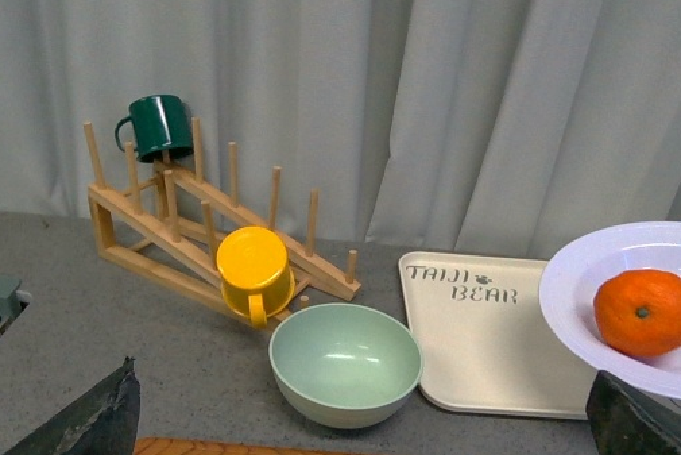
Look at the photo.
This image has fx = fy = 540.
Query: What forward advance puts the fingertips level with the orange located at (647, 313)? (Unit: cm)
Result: 29.8 cm
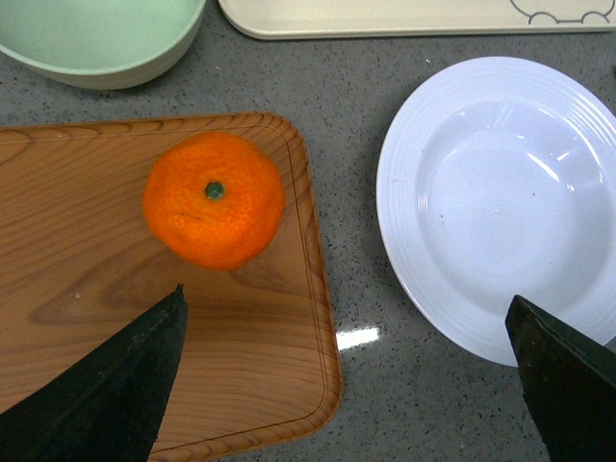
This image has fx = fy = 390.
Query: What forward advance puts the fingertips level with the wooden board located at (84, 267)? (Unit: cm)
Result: 11.0 cm
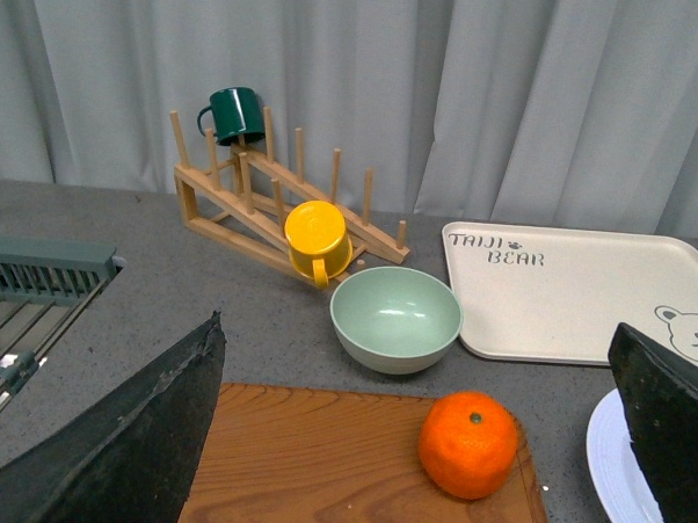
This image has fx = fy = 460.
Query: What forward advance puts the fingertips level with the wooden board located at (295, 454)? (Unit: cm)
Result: 16.7 cm
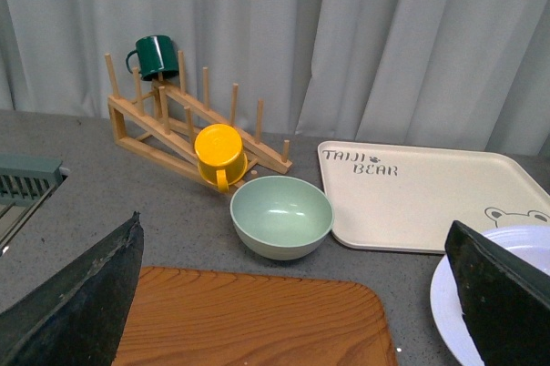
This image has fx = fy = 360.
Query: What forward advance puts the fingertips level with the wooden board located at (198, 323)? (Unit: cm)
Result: 16.8 cm
